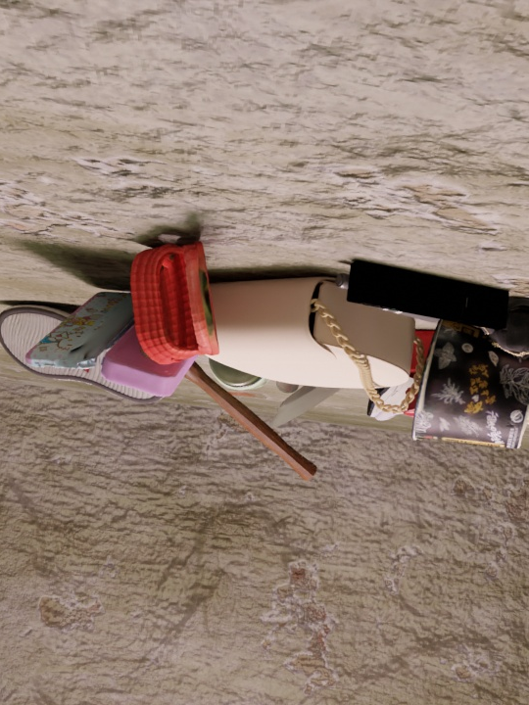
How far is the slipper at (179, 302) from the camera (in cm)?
79.4
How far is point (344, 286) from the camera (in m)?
0.785
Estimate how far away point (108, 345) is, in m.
0.918
